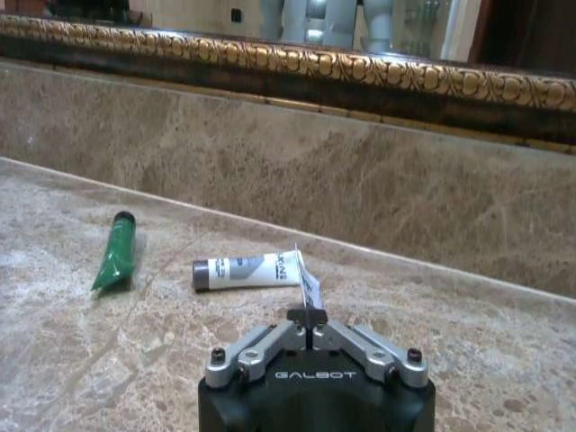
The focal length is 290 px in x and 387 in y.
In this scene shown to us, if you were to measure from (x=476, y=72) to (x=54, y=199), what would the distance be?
0.55m

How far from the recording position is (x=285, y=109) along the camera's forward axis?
376mm

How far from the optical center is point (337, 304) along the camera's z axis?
28.7cm

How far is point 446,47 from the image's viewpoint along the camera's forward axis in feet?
5.75

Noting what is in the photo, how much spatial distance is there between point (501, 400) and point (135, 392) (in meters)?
0.26

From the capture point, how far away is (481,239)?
1.153 feet

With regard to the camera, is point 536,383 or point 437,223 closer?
point 536,383

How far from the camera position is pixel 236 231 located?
0.39 m

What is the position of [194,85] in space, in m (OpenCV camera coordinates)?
(-0.132, -0.140, 0.401)

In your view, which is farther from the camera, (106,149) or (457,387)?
(106,149)

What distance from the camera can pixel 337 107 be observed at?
14.27 inches

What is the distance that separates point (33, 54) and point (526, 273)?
0.73 metres

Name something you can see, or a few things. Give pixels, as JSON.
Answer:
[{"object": "thin wrapper", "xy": [311, 285]}]

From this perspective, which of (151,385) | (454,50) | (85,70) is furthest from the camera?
(454,50)

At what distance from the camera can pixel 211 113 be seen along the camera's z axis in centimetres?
40.2

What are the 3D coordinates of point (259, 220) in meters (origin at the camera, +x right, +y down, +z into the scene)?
(-0.045, -0.002, 0.418)

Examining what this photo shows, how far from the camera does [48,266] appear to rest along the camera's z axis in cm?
28.4

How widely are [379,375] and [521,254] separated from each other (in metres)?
0.32
